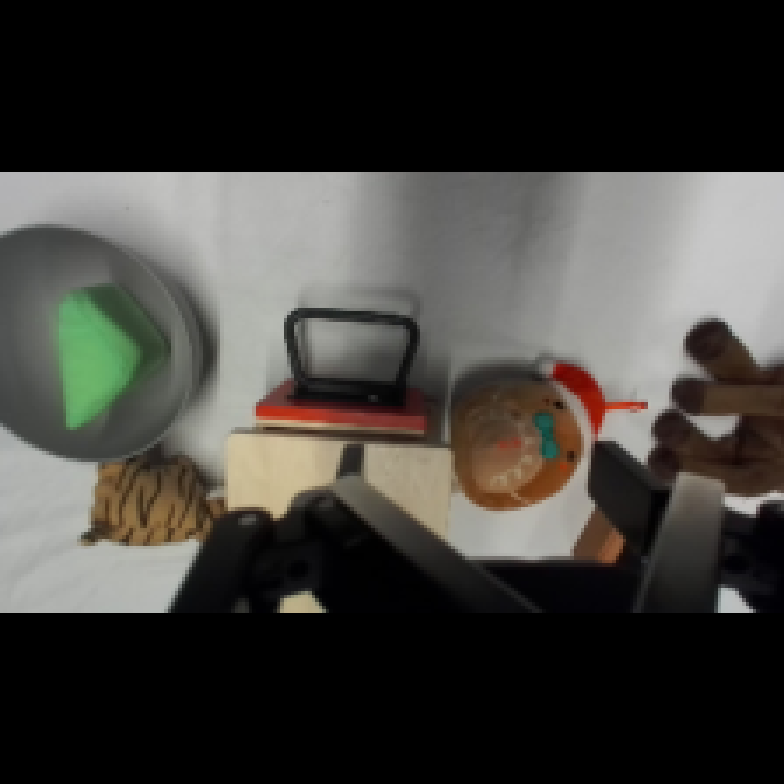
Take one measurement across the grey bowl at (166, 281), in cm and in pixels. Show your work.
True span ≈ 17.7 cm
Edge pixels: (104, 460), (105, 239)
Span in pixels = √((105 - 104)² + (460 - 239)²) = 221 px
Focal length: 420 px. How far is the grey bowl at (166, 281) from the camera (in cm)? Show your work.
Depth = focal length × true span / span in pixels = 420 × 17.7 / 221 = 33.6 cm
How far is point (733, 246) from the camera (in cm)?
35.2
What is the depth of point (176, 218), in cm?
34.6
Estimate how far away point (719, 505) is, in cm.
9.7
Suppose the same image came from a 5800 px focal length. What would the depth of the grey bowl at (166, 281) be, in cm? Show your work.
Depth = focal length × true span / span in pixels = 5800 × 17.7 / 221 = 464.5 cm
